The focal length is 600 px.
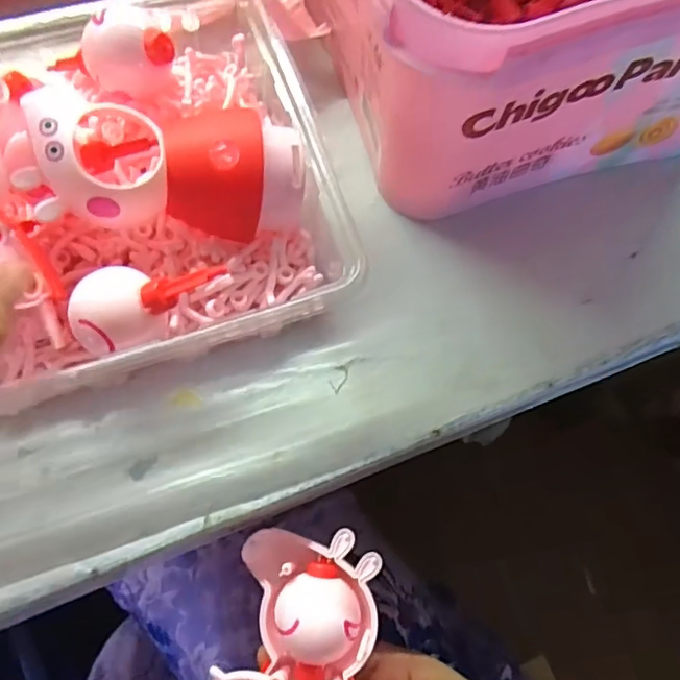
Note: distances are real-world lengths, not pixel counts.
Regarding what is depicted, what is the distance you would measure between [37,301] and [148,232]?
54 mm

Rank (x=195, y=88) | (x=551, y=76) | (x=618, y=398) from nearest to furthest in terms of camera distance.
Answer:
1. (x=551, y=76)
2. (x=195, y=88)
3. (x=618, y=398)

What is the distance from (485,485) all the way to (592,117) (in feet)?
2.551

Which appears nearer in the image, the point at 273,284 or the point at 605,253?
the point at 273,284

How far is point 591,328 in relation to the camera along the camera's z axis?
0.263 meters

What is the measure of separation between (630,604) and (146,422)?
2.896ft

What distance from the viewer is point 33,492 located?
0.751 ft

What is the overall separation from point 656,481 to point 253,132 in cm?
90.1

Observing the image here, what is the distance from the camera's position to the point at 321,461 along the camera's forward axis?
23.7 cm

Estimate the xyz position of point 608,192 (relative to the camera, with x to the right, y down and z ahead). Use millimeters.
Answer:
(132, -72, 292)

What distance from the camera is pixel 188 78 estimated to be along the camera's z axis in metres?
0.263

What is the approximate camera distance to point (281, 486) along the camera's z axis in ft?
0.765

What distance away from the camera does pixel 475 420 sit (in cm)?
24.7

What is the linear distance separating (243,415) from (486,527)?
0.784 m

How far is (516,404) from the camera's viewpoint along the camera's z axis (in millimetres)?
249

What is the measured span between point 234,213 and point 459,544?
819mm

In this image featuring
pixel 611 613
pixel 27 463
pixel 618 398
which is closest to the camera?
pixel 27 463

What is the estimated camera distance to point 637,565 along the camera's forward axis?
874 millimetres

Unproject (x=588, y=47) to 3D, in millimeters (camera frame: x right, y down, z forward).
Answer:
(83, -98, 200)

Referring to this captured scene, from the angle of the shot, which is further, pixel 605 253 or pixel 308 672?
pixel 605 253

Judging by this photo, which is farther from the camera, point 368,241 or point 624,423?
point 624,423

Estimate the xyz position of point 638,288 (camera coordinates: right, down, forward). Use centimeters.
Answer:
(13.6, -2.4, 27.3)

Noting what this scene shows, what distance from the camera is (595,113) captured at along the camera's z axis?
0.248 meters
